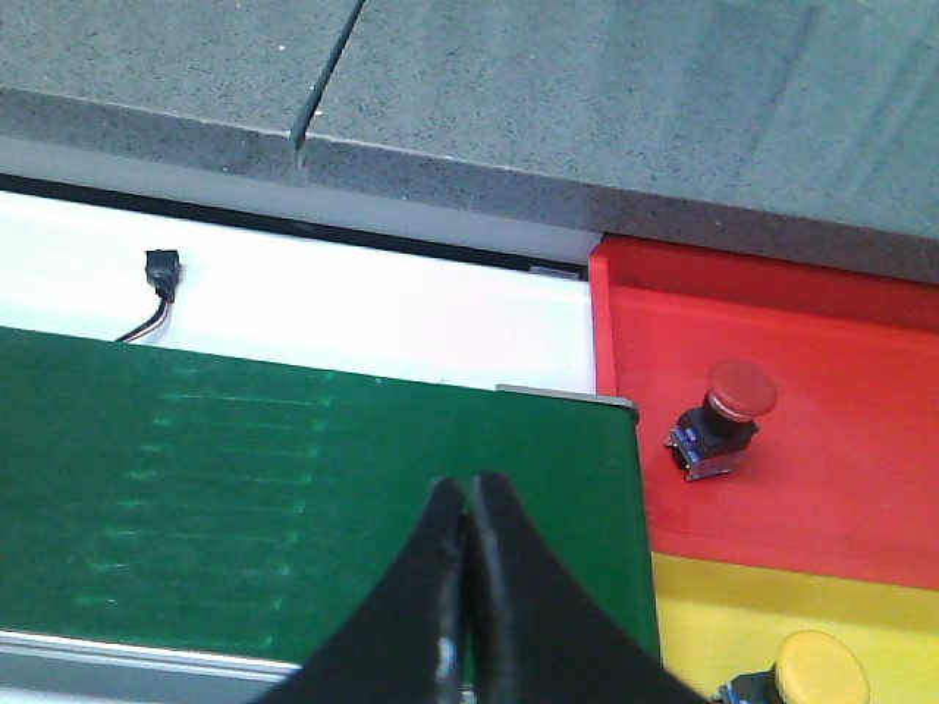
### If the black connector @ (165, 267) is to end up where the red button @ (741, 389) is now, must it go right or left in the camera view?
right

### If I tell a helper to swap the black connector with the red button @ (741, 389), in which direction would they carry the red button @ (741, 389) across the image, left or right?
left

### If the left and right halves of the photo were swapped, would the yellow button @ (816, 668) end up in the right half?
no

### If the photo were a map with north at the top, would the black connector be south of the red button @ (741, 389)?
no

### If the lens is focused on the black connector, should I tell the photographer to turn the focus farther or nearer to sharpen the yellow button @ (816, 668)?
nearer

